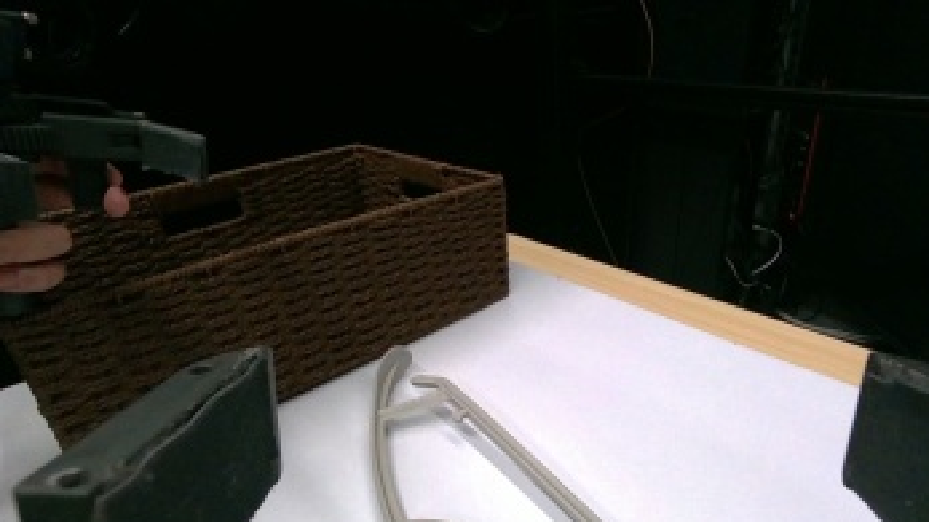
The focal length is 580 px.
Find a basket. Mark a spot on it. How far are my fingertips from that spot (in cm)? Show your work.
Where the fingertips would meet: at (548, 354), depth ~ 11.2 cm
Basket: at (311, 282), depth ~ 43.0 cm
Ahead = object depth - fingertip depth = 43.0 - 11.2 = 31.8 cm
Right of the fingertips ~ -15.0 cm
Down from the fingertips ~ -3.5 cm
Total distance = sqrt(ahead**2 + right**2 + down**2) = sqrt(31.8**2 + (-15.0)**2 + (-3.5)**2) = 35.3 cm
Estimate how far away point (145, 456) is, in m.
0.061
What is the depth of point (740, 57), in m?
1.301
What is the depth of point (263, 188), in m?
0.619
